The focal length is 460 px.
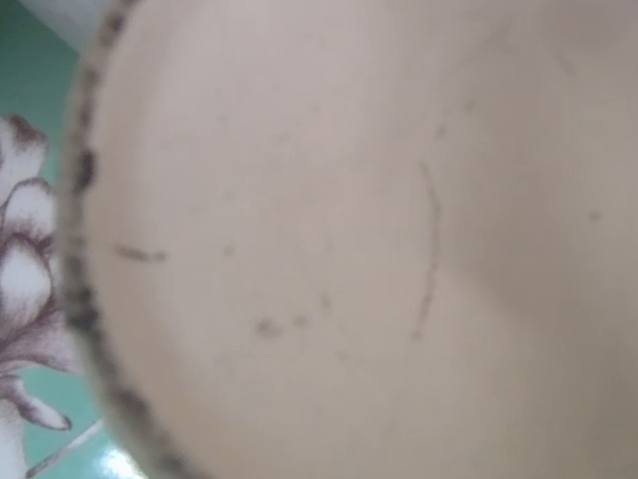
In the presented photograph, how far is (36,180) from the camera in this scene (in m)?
0.155

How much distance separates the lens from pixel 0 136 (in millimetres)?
160

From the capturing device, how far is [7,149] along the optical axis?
158mm

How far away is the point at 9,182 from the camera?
0.156m

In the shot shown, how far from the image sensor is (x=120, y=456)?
136 millimetres

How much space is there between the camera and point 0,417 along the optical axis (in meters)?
0.144

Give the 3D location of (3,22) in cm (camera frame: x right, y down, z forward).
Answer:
(-9.5, -6.2, 16.7)

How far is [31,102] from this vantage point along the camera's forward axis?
0.160 m

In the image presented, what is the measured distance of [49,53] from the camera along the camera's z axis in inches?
6.40

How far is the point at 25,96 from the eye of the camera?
0.161 m

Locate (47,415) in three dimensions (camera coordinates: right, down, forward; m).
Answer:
(-0.073, 0.046, 0.141)

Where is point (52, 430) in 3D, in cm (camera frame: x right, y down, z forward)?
(-7.1, 5.0, 14.1)
